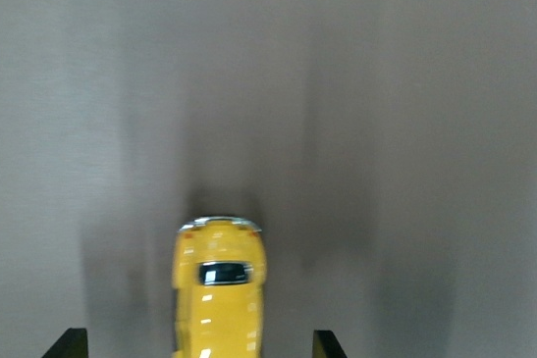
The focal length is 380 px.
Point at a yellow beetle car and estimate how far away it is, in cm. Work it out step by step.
Position in the image: (219, 265)
Edges: (175, 314), (263, 315)
Apparent size = sqrt((263 - 175)^2 + (315 - 314)^2) = 88 px
True size ≈ 3.5 cm
Distance = focal length * true size / apparent size = 380 * 3.5 / 88 = 15.1 cm
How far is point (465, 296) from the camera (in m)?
0.194
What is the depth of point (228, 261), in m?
0.146
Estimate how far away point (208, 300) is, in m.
0.145
